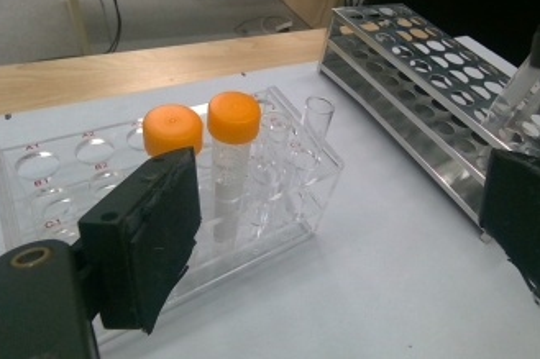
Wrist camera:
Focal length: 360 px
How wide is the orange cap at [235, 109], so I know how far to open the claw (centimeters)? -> 2 centimeters
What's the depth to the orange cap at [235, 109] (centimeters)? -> 14 centimeters
